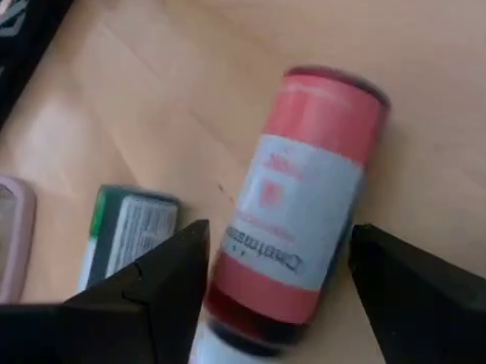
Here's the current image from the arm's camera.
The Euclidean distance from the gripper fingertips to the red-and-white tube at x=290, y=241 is 1.9 centimetres.
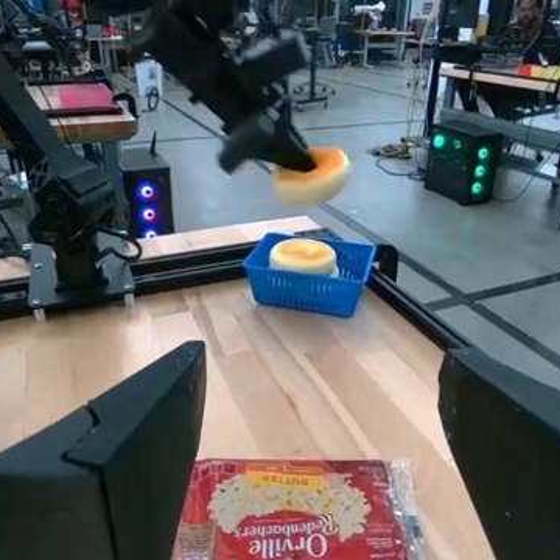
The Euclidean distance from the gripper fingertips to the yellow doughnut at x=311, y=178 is 41.5 centimetres.
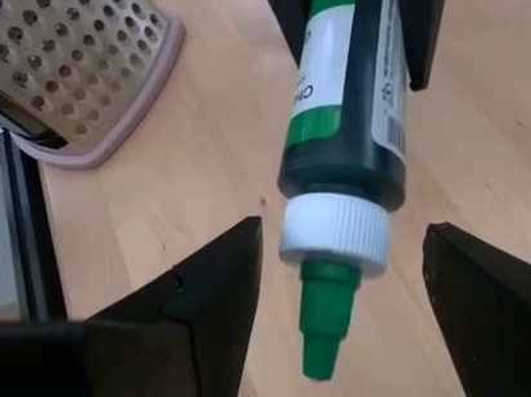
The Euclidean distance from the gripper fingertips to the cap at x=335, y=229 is 1.6 centimetres.
